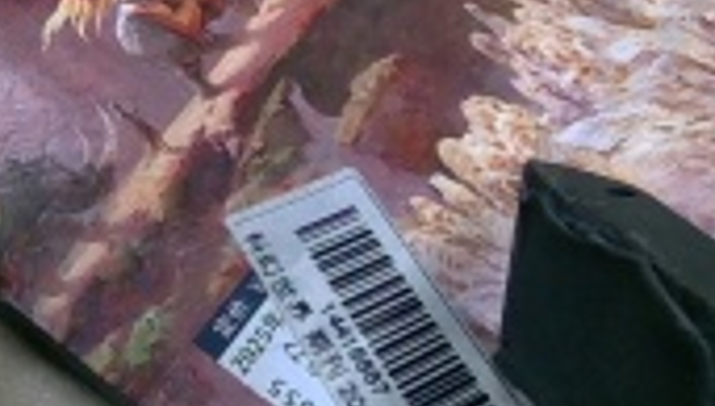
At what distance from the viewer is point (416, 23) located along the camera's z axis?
12.5 cm

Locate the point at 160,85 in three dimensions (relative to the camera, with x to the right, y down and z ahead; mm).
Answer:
(-27, -16, 124)

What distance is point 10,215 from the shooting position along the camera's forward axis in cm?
10.4

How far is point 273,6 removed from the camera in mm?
127

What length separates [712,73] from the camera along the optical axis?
0.132 meters

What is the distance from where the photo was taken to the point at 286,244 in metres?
0.114

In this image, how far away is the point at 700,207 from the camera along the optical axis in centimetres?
11.9

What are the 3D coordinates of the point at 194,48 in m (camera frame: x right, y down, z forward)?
(-0.023, -0.022, 0.128)

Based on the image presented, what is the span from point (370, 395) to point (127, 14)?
0.207 ft

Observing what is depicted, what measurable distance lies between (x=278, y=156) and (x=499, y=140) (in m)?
0.027

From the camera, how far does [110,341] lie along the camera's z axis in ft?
0.344

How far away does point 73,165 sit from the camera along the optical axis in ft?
0.379

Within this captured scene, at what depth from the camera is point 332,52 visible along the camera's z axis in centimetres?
12.2

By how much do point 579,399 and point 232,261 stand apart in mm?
44

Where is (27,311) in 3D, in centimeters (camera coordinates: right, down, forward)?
(-4.0, 1.3, 10.4)

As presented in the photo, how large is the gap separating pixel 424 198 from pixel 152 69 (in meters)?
0.044

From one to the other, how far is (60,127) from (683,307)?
0.078 metres
